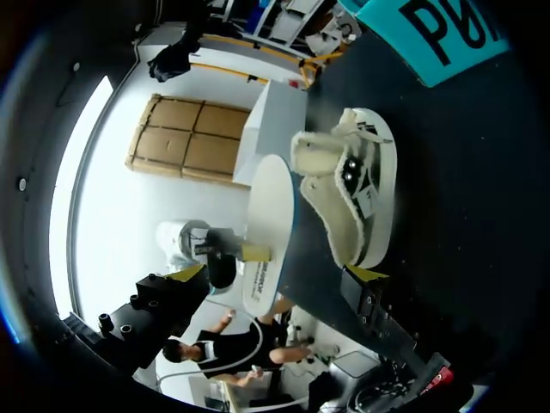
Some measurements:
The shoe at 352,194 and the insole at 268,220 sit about 12.4 centimetres from each other.
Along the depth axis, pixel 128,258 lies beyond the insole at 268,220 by 91.3 centimetres.
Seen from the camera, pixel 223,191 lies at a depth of 158.8 centimetres.
